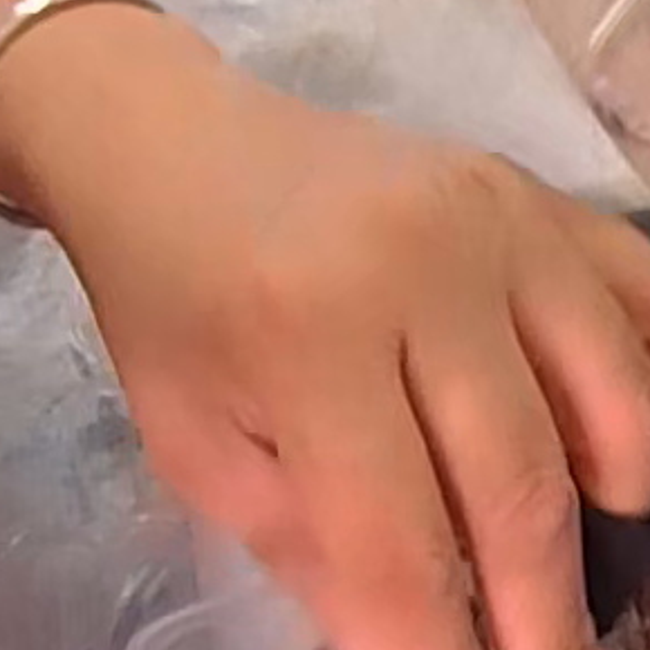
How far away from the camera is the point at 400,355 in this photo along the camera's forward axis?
0.667ft

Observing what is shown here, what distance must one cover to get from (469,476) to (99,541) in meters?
0.364

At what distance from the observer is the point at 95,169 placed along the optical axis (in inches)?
10.19

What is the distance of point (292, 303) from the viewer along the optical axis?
20.1 cm

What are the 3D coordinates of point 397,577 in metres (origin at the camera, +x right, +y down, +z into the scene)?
(0.011, 0.040, 0.200)

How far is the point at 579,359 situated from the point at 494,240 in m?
0.025

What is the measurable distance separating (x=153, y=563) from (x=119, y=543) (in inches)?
0.73

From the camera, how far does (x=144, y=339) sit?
0.235 m

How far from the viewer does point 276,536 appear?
23.1 centimetres

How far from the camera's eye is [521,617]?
214 mm

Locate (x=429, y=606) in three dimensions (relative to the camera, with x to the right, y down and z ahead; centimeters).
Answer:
(1.6, 4.5, 20.1)

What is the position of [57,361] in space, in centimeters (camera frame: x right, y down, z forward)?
(-12.5, 1.8, 59.4)

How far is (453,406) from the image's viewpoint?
0.206 meters

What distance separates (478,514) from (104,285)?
0.285ft

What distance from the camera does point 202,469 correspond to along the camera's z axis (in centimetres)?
23.4

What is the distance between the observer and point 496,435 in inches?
8.18
